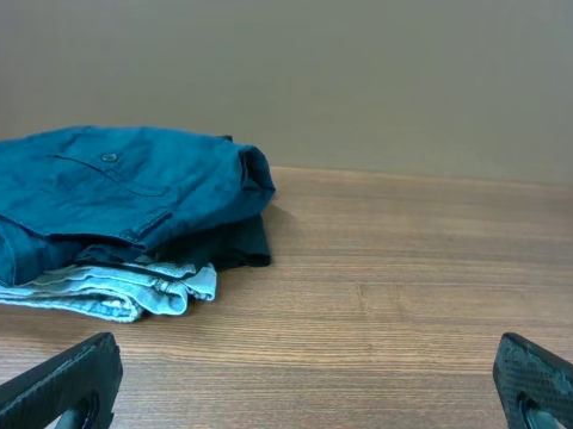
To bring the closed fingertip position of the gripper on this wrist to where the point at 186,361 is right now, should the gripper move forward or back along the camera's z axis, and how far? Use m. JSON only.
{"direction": "forward", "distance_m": 0.198}

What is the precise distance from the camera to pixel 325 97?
0.552 meters

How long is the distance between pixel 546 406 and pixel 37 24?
2.086ft

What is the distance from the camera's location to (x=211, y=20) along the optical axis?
0.502 metres

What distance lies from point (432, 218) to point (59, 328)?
1.384 ft

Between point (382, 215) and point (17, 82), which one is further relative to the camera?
point (17, 82)

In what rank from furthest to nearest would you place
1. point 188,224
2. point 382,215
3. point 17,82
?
point 17,82, point 382,215, point 188,224

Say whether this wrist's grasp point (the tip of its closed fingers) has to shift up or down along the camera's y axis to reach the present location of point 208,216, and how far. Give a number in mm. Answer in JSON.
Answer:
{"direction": "up", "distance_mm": 32}

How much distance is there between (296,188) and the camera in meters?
0.551

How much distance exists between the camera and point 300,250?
0.423m

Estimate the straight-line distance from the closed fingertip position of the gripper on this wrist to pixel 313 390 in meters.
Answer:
0.203

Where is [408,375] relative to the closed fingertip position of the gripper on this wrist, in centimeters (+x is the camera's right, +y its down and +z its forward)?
(8.8, 8.9, 19.3)

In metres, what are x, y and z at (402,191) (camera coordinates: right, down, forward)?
(0.172, -0.034, 0.562)

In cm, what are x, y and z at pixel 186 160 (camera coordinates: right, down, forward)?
(-9.9, -5.5, 39.7)

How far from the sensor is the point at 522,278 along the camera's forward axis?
1.304 feet

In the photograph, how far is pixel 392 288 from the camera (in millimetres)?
374

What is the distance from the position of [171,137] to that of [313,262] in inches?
8.12

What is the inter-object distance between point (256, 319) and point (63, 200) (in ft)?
0.593

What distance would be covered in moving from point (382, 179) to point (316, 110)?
14.7 centimetres

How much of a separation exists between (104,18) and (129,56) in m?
0.051

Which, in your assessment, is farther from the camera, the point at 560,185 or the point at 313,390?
the point at 560,185

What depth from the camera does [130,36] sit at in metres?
0.515

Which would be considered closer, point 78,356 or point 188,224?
point 78,356

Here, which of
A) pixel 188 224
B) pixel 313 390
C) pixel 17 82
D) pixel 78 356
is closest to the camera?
pixel 78 356

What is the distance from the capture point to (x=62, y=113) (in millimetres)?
576

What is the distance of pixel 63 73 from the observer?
543 millimetres

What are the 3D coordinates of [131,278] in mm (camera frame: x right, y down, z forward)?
(-122, 51, 315)
